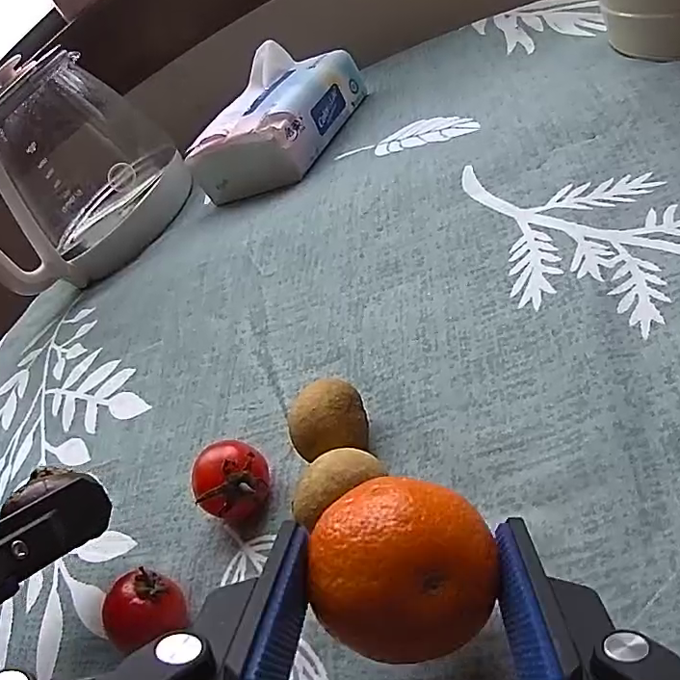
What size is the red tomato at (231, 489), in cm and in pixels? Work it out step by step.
Real size: about 2.7 cm
Opposite edges: (231, 440), (231, 522)
Size in the image = 522 - 440 = 82 px
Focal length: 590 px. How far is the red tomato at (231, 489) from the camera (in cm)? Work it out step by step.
Distance from the camera = focal length * real size / size in the image = 590 * 2.7 / 82 = 19.4 cm
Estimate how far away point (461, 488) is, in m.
0.164
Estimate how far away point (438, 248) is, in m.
0.244
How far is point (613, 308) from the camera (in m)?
0.178
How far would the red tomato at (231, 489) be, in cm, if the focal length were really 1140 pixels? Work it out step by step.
Distance from the camera = focal length * real size / size in the image = 1140 * 2.7 / 82 = 37.5 cm
